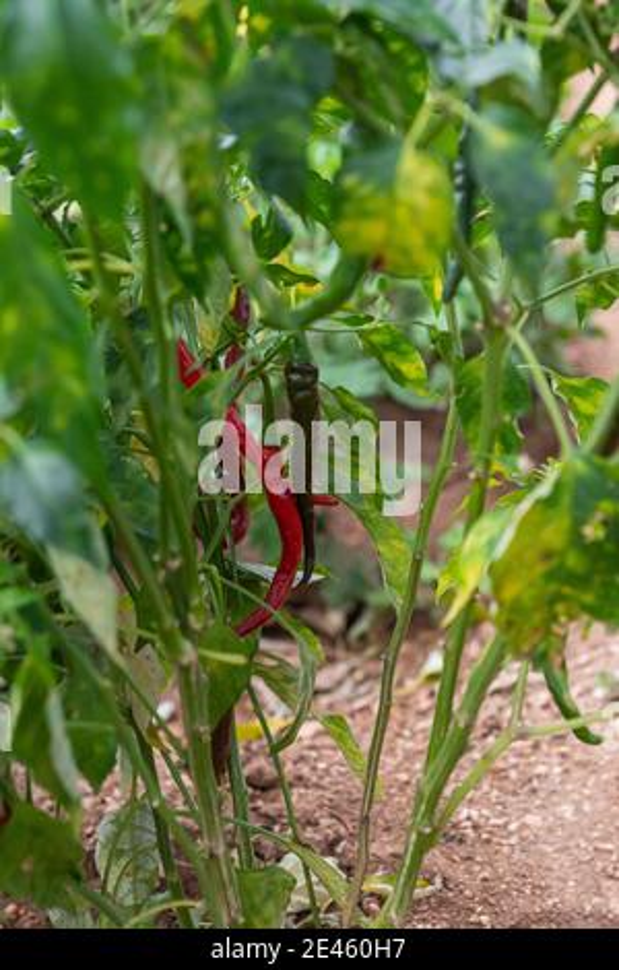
* **depth of the green leaf at [370, 500]:** 1.4m
